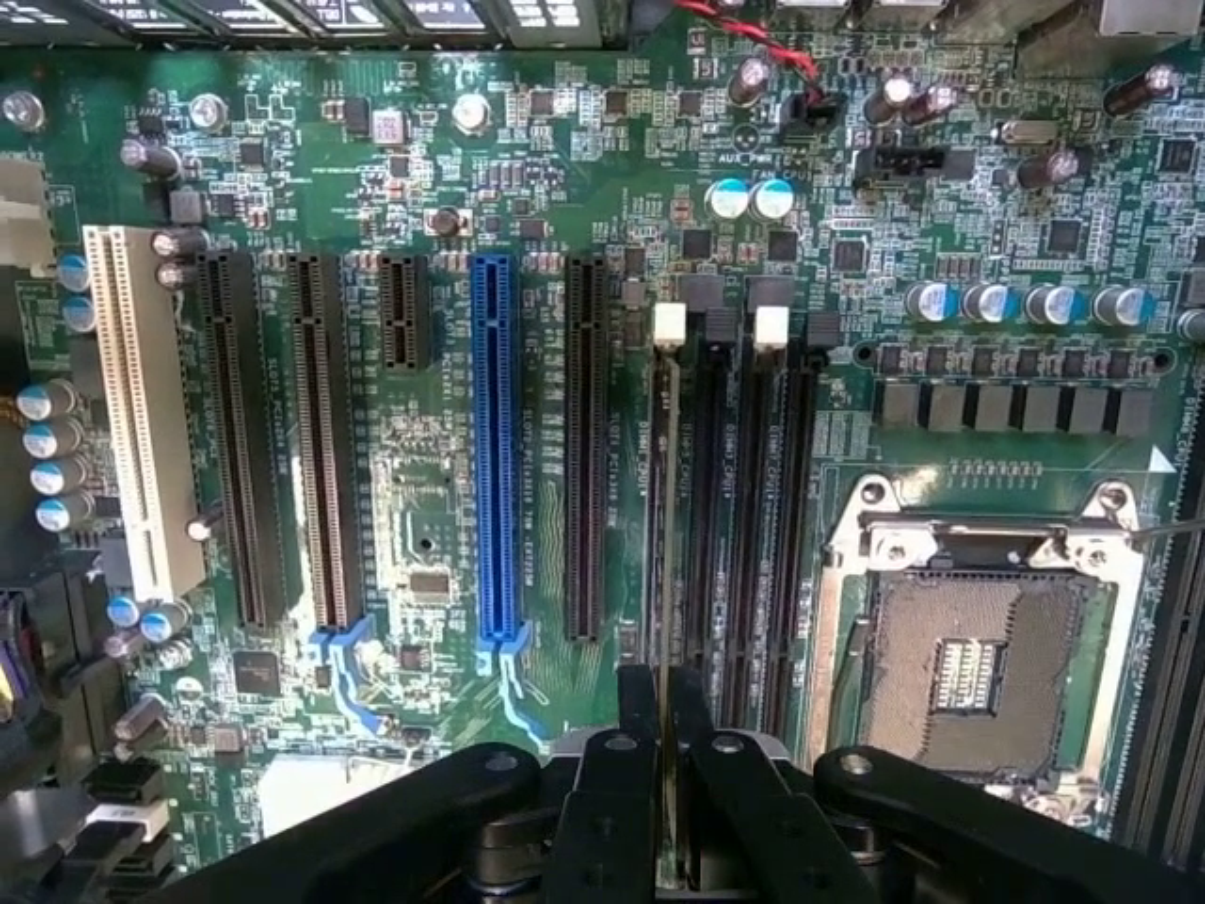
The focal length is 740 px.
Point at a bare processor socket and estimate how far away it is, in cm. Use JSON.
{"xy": [970, 650], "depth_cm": 18.2}
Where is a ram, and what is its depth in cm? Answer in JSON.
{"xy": [663, 537], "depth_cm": 17.9}
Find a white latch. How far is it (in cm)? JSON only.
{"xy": [669, 326], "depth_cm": 15.0}
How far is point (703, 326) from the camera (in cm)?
15.6
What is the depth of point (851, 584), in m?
0.18
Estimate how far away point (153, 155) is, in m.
0.16
